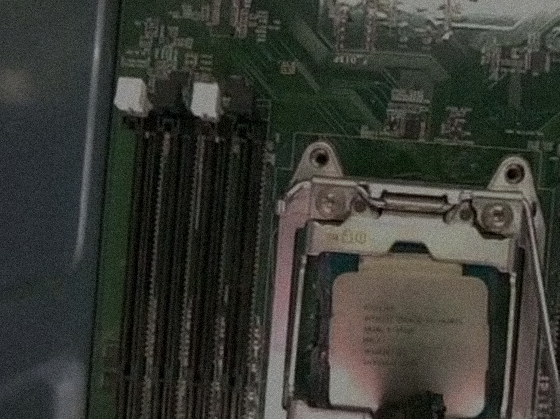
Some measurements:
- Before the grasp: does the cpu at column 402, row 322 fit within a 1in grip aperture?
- No
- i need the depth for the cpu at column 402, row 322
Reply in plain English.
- Seen from the camera, the cpu at column 402, row 322 lies at a depth of 6.4in.
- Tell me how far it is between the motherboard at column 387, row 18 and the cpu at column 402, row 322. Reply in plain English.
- The vector from the motherboard at column 387, row 18 to the cpu at column 402, row 322 has a length of 3.4in.
